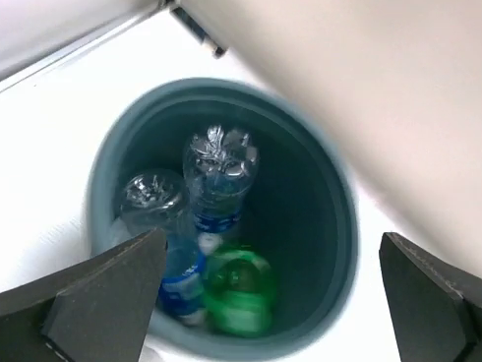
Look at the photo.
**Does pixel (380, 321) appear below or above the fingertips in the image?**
In the image, pixel (380, 321) is below the fingertips.

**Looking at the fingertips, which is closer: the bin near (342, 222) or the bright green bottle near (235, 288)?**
It's the bin that's closer.

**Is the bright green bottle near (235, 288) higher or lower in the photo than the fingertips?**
The bright green bottle near (235, 288) is lower in the photo.

